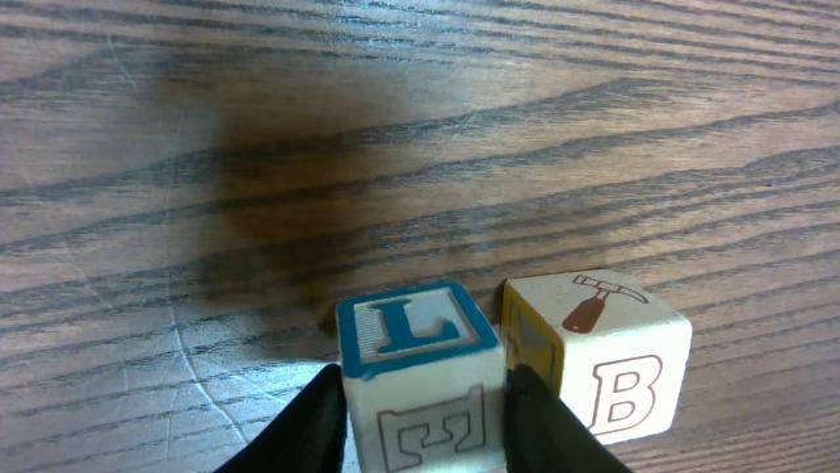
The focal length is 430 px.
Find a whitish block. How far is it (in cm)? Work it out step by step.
Pixel: (418, 343)
Edges: (344, 386), (503, 373)
Apparent size = √((503 - 344)² + (386 - 373)²) = 160 px
True size ≈ 2.8 cm
Depth = focal length × true size / apparent size = 430 × 2.8 / 160 = 7.5 cm
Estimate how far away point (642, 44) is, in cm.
9.6
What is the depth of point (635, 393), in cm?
9.0
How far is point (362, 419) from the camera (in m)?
0.07
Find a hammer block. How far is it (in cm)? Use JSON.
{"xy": [596, 334], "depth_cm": 8.3}
